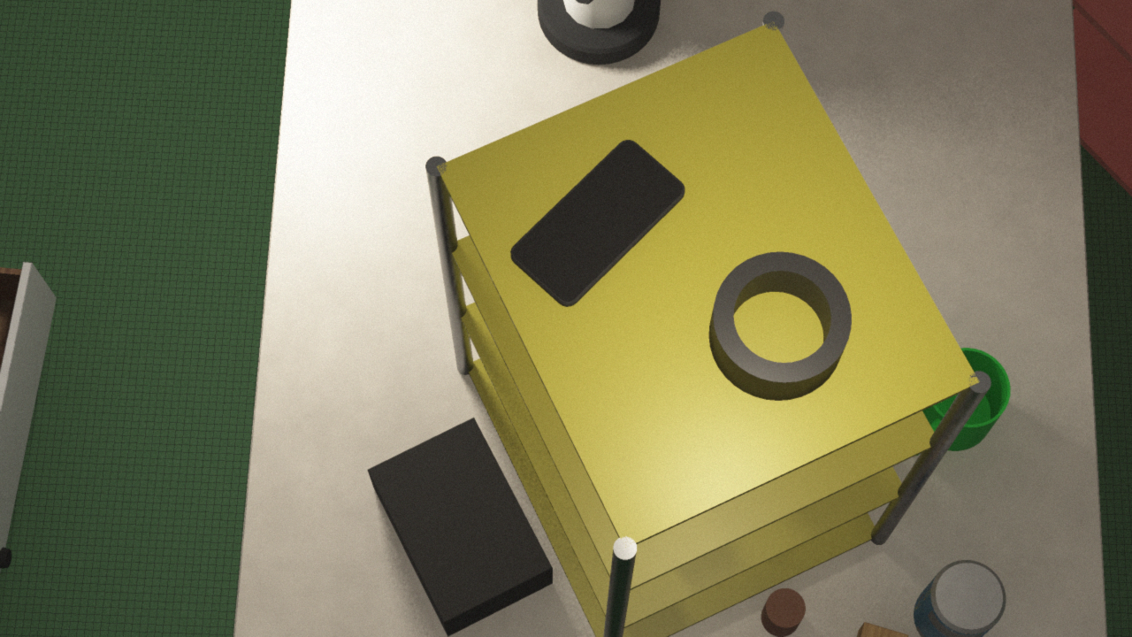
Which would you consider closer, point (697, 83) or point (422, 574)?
point (697, 83)

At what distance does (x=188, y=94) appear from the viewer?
3058mm

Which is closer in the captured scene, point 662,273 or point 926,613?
point 662,273

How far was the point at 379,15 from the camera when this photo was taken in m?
2.296

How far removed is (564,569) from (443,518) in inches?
5.74

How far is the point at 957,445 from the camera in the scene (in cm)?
210.4

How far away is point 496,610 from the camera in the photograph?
2056mm

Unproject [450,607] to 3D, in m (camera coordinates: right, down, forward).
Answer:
(-0.115, 0.288, 1.991)

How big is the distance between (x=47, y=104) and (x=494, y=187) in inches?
63.06

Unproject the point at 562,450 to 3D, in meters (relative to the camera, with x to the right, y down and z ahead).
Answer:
(-0.003, 0.116, 1.752)

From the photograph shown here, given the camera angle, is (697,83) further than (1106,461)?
No

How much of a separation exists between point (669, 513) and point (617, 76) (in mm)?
835

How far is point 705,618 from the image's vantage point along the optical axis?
2.062m

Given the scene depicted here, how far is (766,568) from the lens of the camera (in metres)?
2.075

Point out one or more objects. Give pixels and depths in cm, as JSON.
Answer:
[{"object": "can", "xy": [960, 602], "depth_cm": 196.0}]

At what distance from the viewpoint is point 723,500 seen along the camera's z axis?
61.28 inches

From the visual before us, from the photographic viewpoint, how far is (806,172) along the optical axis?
5.409 feet

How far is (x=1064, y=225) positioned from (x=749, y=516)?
67.7 cm
